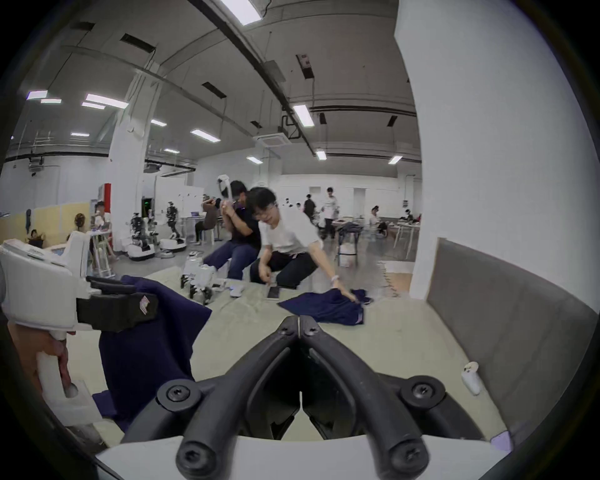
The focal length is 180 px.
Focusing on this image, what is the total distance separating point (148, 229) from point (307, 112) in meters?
4.569

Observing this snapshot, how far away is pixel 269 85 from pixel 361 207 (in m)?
6.542

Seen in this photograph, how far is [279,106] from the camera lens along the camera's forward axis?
5789 millimetres

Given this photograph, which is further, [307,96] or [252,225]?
[307,96]

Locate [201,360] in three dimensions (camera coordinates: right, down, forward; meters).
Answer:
(-0.327, 0.395, 0.441)

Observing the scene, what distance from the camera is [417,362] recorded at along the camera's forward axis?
428mm

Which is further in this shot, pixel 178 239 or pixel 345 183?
pixel 345 183

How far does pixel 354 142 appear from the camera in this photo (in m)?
7.916

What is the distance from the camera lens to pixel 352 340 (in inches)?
23.63

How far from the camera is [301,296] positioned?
952 mm

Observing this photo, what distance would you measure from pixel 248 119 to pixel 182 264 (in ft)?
23.552

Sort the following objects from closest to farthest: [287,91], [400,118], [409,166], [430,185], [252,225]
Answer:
1. [430,185]
2. [252,225]
3. [287,91]
4. [400,118]
5. [409,166]

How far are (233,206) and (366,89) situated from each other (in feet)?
20.175

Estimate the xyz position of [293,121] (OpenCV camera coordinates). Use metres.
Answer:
(-0.188, -3.453, 4.435)

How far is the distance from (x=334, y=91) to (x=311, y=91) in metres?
0.821

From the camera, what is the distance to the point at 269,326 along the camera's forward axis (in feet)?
2.226

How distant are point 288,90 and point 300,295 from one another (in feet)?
22.102

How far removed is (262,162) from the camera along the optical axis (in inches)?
342.26

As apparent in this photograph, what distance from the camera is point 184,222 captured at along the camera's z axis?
474.0 cm

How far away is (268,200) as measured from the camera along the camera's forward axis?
1089 millimetres

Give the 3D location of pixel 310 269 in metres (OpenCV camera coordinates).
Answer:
(0.077, 0.214, 1.310)

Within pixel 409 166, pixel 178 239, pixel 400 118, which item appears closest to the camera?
pixel 178 239

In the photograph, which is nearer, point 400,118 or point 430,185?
point 430,185
